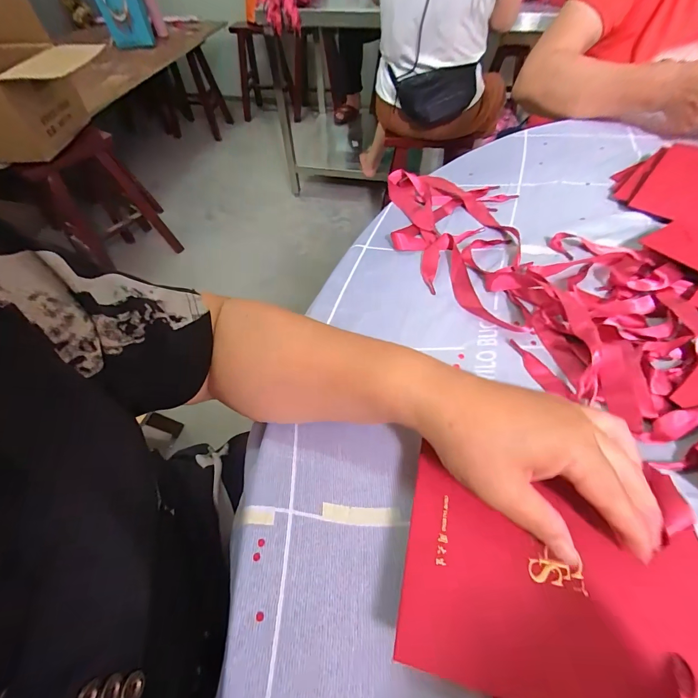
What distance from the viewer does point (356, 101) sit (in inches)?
87.74

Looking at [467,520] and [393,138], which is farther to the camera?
[393,138]

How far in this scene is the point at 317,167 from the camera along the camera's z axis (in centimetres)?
189.6

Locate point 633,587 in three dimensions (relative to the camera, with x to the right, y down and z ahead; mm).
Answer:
(162, 136, 195)

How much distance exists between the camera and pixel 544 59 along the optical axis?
62.6 centimetres

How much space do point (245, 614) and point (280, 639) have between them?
0.088 ft

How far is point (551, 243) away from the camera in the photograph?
1.349ft

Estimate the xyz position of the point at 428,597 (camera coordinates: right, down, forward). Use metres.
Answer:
(0.047, 0.147, 0.202)

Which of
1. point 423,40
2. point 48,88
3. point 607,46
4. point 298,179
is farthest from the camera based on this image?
point 298,179

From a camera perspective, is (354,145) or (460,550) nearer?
(460,550)

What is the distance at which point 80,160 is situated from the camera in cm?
141.7

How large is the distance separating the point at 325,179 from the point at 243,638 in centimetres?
218.9

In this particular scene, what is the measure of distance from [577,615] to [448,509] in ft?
0.28

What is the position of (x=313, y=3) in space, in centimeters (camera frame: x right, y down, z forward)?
(-13.9, -135.9, 134.2)

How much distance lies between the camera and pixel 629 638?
18.3cm

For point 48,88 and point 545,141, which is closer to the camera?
point 545,141

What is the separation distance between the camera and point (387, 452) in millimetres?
270

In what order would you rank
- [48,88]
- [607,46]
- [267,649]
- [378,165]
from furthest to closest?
[378,165]
[48,88]
[607,46]
[267,649]

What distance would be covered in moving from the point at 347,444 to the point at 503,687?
0.16m

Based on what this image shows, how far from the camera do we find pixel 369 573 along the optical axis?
0.758ft

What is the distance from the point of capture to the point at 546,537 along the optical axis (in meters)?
0.20

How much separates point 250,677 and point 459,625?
0.13 metres

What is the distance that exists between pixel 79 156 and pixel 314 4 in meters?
1.13
